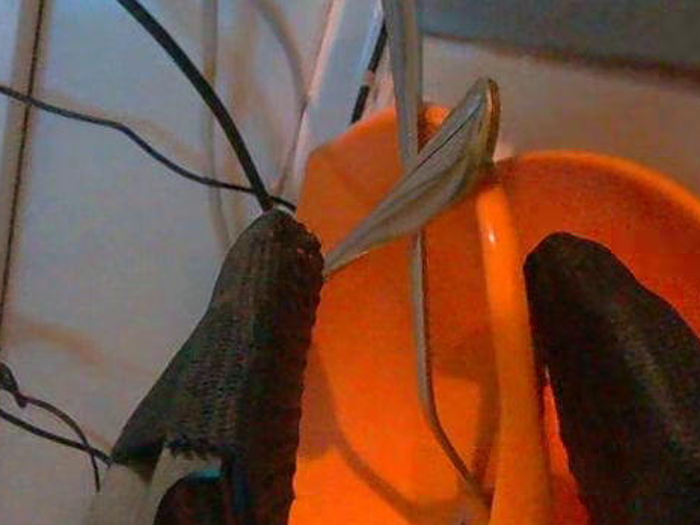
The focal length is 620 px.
Compute the norm of the vector from the surface at [107, 222] to the surface at [291, 276]. A rough figure will do. approx. 33 centimetres
Compute the norm of the vector from the surface at [537, 76] to the surface at [18, 199]. A rough figure will do. approx. 32 centimetres
Compute the norm of the vector from the surface at [104, 193] to the surface at [272, 322]. A rough figure will do. approx. 34 centimetres
How far does the surface at [272, 322] lie from the point of view of this shot? A rough figure will do. approx. 8 centimetres
In this picture, how far from the camera is the surface at [475, 8]? A rough figure will do. approx. 26 centimetres
the camera and the surface at [291, 276] more than 20 centimetres apart? Write 1 for yes and 0 for no. 0
